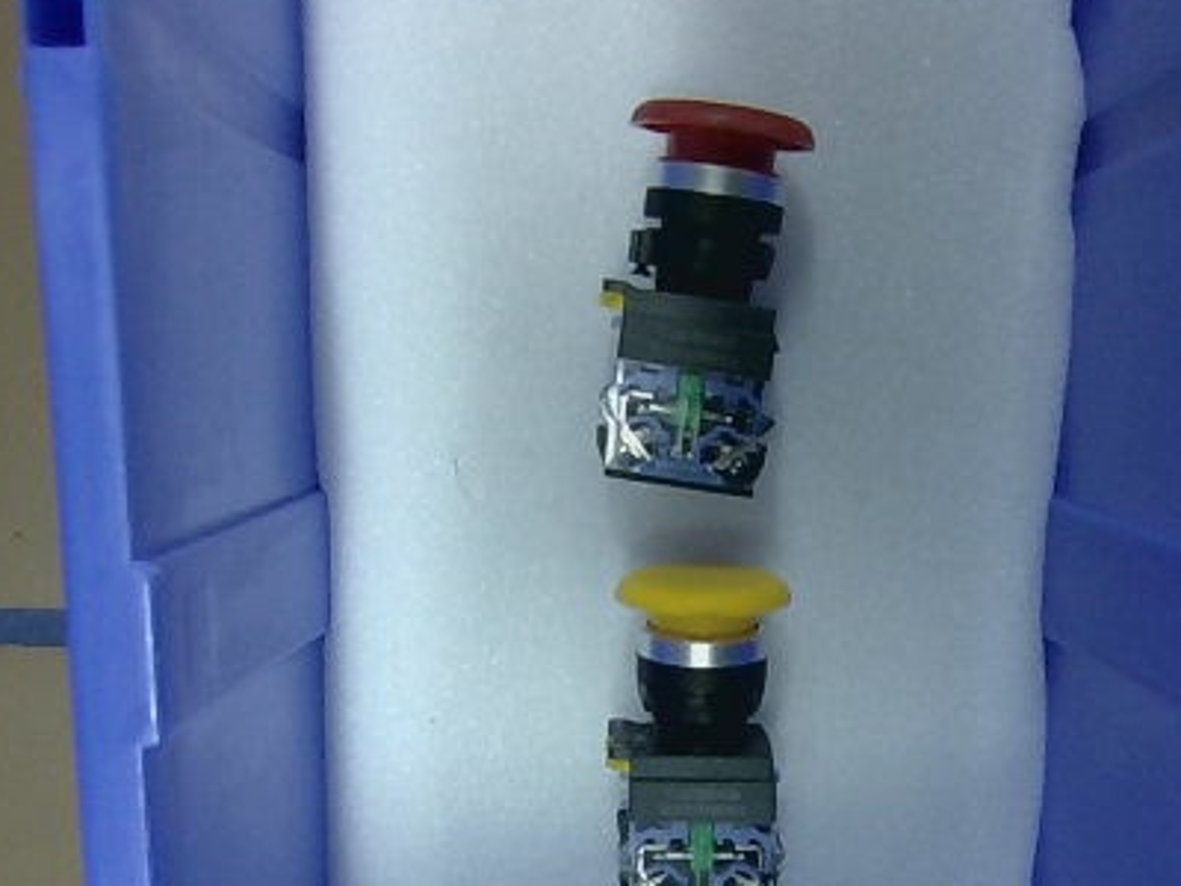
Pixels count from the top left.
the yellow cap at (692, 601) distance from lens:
11.7 inches.
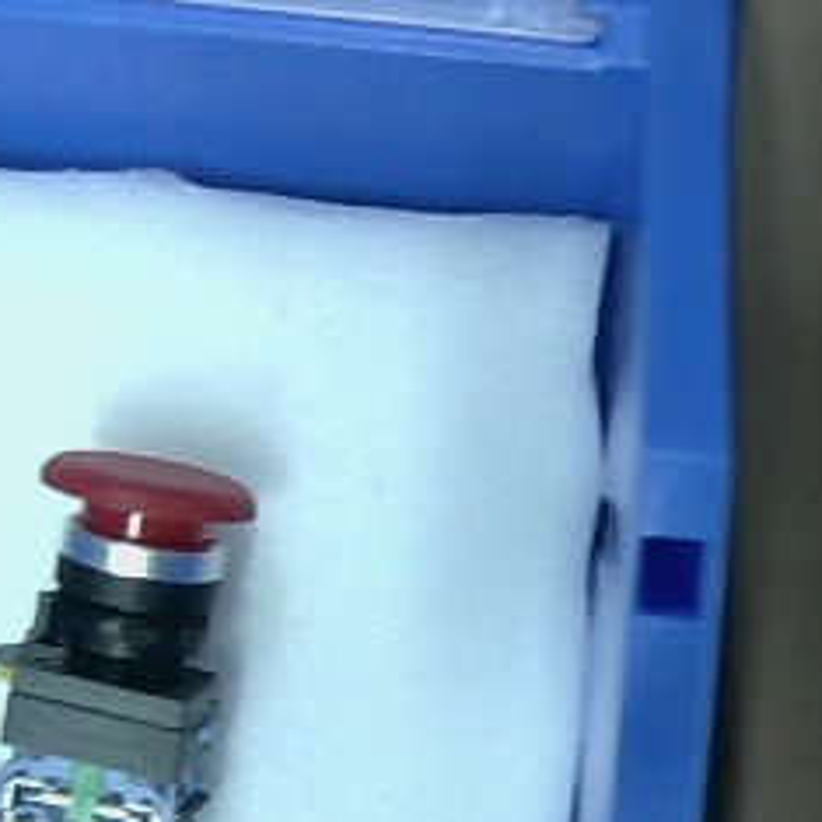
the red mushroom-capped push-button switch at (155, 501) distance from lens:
11.6 inches.
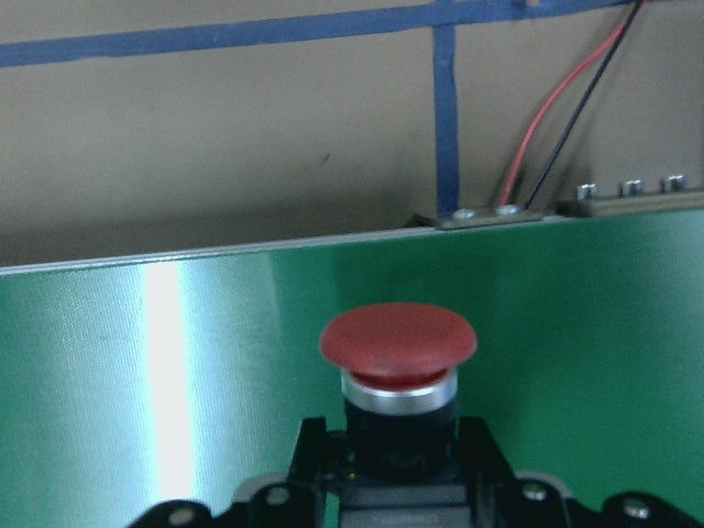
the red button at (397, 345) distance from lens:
5.2 inches.
